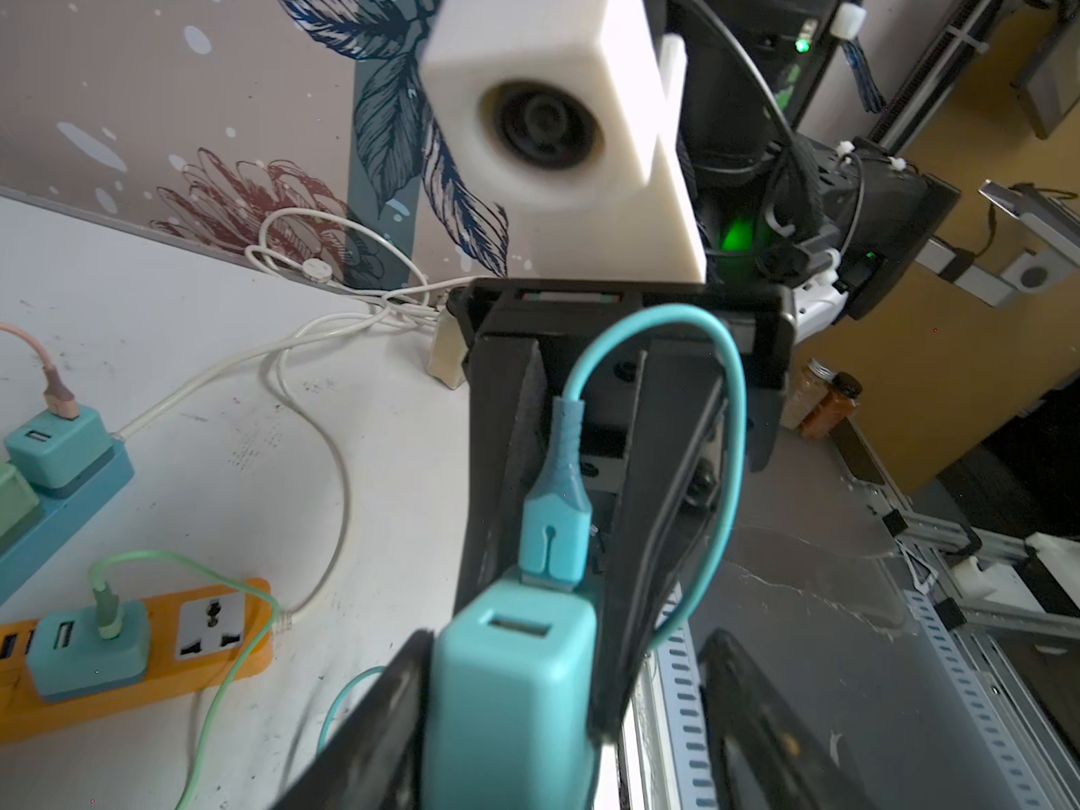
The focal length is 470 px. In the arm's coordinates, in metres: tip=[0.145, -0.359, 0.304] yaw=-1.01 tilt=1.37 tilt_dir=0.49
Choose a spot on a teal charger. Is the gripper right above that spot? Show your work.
Teal charger: at (59, 449)
Going straight down, the gripper lands at: (570, 650)
Error right in the picture ≈ -0.262 m
Error up in the picture ≈ 0.158 m
Picture right, in the arm's axes = (cos(yaw), sin(yaw)) = (cos(-1.01), sin(-1.01)) = (0.532, -0.847)
Picture up, in the arm's axes = (-sin(yaw), cos(yaw)) = (0.847, 0.532)
Move = error right × picture right + error up × picture up = -0.262 × (0.532, -0.847) + 0.158 × (0.847, 0.532) = (-0.006, 0.306) m
Target = tip + move = (0.145, -0.359) + (-0.006, 0.306) = (0.139, -0.053) m
Distance to move = √((-0.006)² + 0.306²) = 0.306 m
Lined up (within 0.02 m)? 0.306 ≥ 0.02, so no
